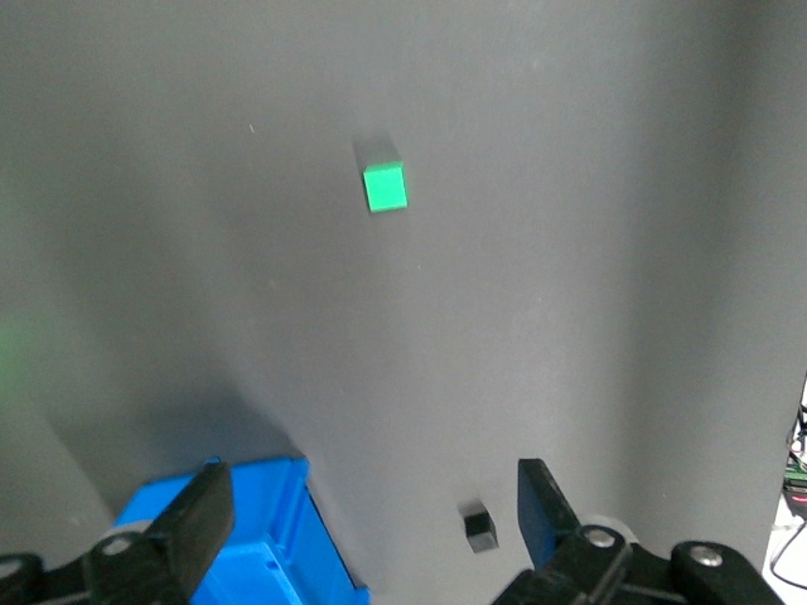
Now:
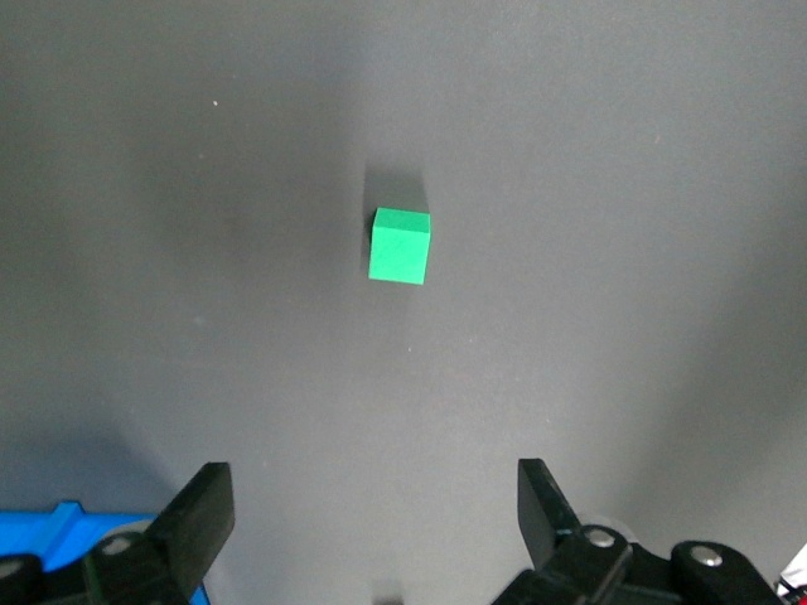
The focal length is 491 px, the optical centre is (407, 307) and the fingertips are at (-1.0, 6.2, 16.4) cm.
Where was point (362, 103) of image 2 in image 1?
[339, 101]
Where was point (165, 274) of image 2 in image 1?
[242, 252]
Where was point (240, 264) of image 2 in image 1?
[290, 231]
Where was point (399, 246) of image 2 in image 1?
[383, 182]
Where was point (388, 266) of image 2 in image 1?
[381, 198]
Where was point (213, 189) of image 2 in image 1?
[261, 184]
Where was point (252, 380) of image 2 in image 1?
[318, 320]
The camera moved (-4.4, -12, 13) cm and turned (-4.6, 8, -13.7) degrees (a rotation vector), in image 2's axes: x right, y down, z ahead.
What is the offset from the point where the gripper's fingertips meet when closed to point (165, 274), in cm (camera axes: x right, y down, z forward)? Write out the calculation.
Same point in image 1: (242, 252)
Lens distortion: small
Without the rotation = (242, 252) rotated by (4.6, -8, 13.7) degrees = (183, 158)
Parallax in y = 158 - 274 = -116 px
Pixels from centre = 158 - 307 = -149 px
Depth = (focal length * move down - pixels from centre * move ahead) / parallax = (491 * (-12) - (-149) * 13) / (-116) = (-5892 - (-1937)) / (-116) = -3955 / (-116) = 34.1 cm
Right of the camera = (x - centre x) * depth / focal length = (165 - 407) * 34.1 / 491 = -16.8 cm
Down from the camera = (y - centre y) * depth / focal length = (274 - 307) * 34.1 / 491 = -2.3 cm
Offset = (right, down, depth) - fingertips = (-16.8, -2.3, 34.1) - (-1.0, 6.2, 16.4) = (-15.8, -8.5, 17.7) cm
If I closed now, would that point be between the fingertips? no
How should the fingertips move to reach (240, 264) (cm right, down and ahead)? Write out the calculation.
Same point in image 1: (290, 231)
Lens distortion: small
Without the rotation = (290, 231) rotated by (4.6, -8, 13.7) degrees = (240, 150)
Parallax in y = 150 - 264 = -114 px
Pixels from centre = 150 - 307 = -157 px
Depth = (focal length * move down - pixels from centre * move ahead) / parallax = (491 * (-12) - (-157) * 13) / (-114) = (-5892 - (-2041)) / (-114) = -3851 / (-114) = 33.8 cm
Right of the camera = (x - centre x) * depth / focal length = (240 - 407) * 33.8 / 491 = -11.5 cm
Down from the camera = (y - centre y) * depth / focal length = (264 - 307) * 33.8 / 491 = -3.0 cm
Offset = (right, down, depth) - fingertips = (-11.5, -3.0, 33.8) - (-1.0, 6.2, 16.4) = (-10.5, -9.2, 17.4) cm
If I closed now, would that point be between the fingertips? no
